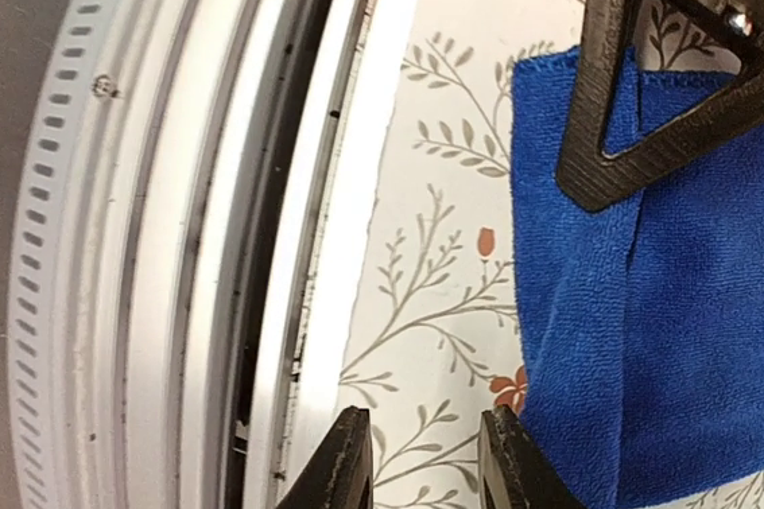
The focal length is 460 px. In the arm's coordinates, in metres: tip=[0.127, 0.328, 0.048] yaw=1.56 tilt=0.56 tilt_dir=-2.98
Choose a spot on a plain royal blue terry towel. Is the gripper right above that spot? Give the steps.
Plain royal blue terry towel: pixel (683, 310)
Going straight down, the gripper lands at: (438, 371)
Offset right in the image: about 0.076 m
Offset up in the image: about 0.016 m
Image right, in the arm's axes = (cos(yaw), sin(yaw)) = (cos(1.56), sin(1.56)) = (0.011, 1.000)
Image up, in the arm's axes = (-sin(yaw), cos(yaw)) = (-1.000, 0.011)
Move = offset right * image right + offset up * image up = 0.076 * (0.011, 1.000) + 0.016 * (-1.000, 0.011) = (-0.015, 0.076) m
New position = tip + move = (0.127, 0.328) + (-0.015, 0.076) = (0.112, 0.404) m
Distance to move = sqrt((-0.015)^2 + 0.076^2) = 0.077 m
Lined up (within 0.02 m)? 0.077 >= 0.02, so no
